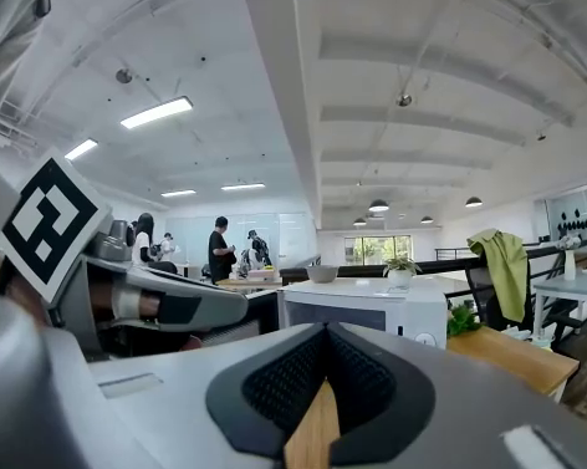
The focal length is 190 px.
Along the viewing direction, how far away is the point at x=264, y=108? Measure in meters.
3.090 meters
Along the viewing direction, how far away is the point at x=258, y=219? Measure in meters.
5.646 meters
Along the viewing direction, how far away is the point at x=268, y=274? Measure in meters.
2.350 meters
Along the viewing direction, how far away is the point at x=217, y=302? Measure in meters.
0.139 meters
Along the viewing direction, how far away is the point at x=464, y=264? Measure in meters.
0.875 meters
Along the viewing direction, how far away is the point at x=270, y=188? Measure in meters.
5.389 meters
